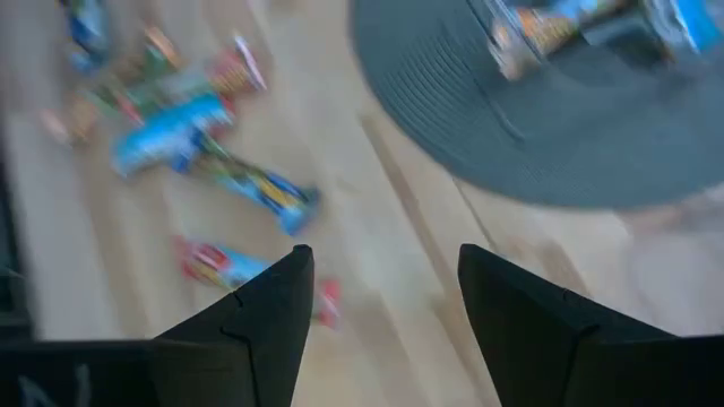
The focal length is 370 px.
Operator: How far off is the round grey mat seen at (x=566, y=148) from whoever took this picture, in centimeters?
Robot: Approximately 27.3 centimeters.
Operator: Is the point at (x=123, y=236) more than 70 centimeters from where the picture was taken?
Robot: no
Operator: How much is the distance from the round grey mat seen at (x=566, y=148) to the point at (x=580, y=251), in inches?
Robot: About 3.0 inches, straight-line.
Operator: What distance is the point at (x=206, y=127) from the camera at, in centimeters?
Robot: Its depth is about 30.4 centimeters.
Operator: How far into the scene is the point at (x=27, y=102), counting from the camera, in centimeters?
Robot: It's 37.4 centimeters away.
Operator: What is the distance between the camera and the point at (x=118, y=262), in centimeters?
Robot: 31.3 centimeters or so.
